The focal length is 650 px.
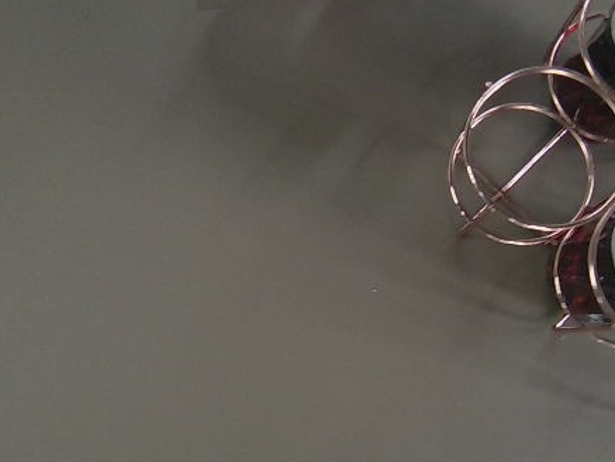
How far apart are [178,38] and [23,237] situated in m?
0.172

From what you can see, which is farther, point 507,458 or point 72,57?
point 72,57

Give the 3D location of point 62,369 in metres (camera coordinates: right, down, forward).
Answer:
(-0.162, 0.092, 0.445)

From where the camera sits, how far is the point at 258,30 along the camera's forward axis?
1.549ft

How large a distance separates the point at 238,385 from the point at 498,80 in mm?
268

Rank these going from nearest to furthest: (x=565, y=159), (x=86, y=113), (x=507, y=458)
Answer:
(x=507, y=458)
(x=565, y=159)
(x=86, y=113)

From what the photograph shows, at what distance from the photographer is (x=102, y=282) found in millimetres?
452

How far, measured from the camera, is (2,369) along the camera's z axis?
0.447m

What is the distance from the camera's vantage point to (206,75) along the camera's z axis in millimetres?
470

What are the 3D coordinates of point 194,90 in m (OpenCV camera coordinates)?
(-0.077, -0.096, 0.468)

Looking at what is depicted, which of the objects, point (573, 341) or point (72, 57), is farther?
point (72, 57)

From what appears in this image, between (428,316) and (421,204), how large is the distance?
0.249ft

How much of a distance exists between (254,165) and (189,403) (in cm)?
16.6

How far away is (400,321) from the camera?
433 millimetres

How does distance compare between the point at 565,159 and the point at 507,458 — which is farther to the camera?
the point at 565,159

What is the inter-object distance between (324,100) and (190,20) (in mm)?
110

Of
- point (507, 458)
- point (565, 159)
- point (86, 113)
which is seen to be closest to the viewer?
point (507, 458)

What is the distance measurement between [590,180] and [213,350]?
11.00 inches

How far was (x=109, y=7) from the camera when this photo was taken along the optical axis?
0.482m

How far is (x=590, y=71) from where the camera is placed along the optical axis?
38.0cm

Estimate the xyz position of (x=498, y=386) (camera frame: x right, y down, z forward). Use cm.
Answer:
(12.7, 10.3, 42.1)

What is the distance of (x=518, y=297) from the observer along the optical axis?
1.408 feet

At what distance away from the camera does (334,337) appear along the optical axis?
1.425ft
